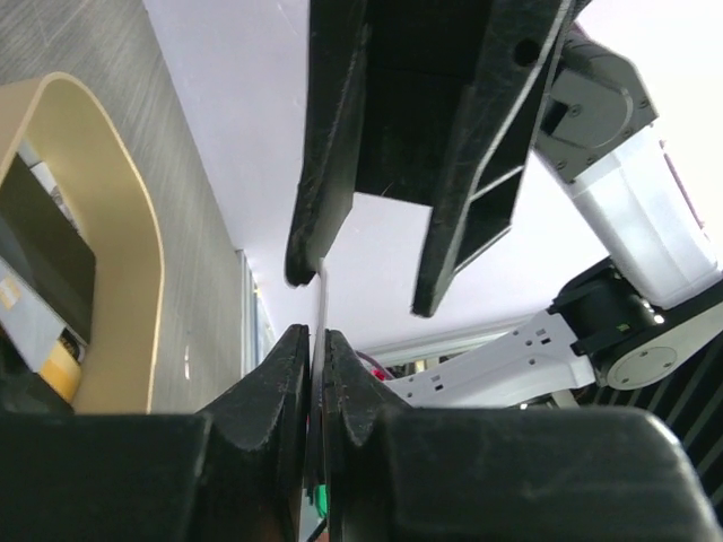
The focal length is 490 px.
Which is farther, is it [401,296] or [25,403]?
[401,296]

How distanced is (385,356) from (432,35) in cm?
72.7

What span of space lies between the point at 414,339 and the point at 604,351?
1.581 ft

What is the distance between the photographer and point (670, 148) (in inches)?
27.09

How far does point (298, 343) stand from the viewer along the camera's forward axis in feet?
0.391

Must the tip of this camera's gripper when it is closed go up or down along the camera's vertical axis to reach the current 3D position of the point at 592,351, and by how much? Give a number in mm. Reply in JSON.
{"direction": "down", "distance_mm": 50}

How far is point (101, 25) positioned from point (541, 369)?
0.438m

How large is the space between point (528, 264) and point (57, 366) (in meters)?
0.732

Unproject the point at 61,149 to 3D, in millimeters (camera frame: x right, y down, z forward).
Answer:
(-127, -52, 197)

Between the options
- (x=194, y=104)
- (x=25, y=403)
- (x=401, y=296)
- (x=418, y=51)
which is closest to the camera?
(x=25, y=403)

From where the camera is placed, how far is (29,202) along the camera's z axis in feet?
0.576

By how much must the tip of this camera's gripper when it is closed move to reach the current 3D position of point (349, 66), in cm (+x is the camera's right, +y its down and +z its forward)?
(1.1, -8.2, 0.1)

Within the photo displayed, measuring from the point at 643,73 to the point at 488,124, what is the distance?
58.6 centimetres

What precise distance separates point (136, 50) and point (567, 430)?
1.477 ft

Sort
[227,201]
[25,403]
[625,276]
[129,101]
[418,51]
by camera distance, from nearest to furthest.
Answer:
1. [25,403]
2. [418,51]
3. [129,101]
4. [625,276]
5. [227,201]

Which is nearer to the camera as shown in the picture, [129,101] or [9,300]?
[9,300]

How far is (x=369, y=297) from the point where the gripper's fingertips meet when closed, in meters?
0.669

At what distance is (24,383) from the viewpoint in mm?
150

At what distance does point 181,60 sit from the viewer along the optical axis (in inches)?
19.54

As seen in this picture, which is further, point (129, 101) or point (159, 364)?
point (129, 101)

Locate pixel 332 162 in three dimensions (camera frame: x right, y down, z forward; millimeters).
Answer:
(-9, -33, 147)

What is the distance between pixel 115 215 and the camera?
221 mm

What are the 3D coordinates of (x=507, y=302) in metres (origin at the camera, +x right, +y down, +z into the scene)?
(0.246, 0.053, 0.850)

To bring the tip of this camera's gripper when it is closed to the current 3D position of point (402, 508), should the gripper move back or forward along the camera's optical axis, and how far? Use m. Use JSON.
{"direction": "back", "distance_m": 0.117}

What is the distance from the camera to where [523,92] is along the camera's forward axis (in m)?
0.145

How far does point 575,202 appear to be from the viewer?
32.4 centimetres

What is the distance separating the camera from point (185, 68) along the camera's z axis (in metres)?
0.503
